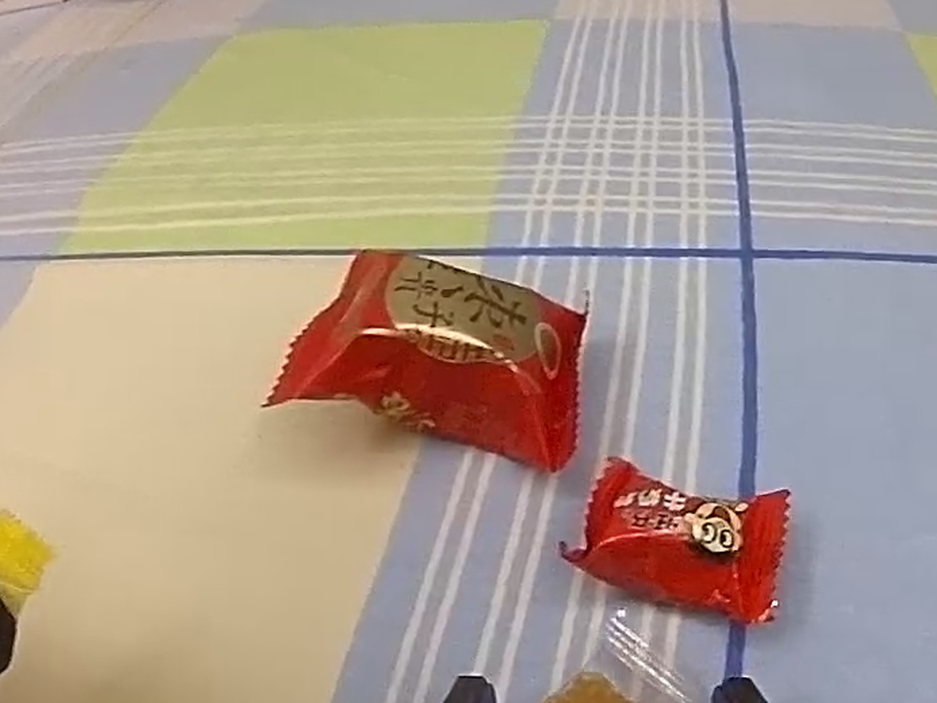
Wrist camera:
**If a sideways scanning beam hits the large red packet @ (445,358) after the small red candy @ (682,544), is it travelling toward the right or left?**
Left.

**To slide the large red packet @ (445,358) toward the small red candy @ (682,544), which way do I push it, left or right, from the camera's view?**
Right.

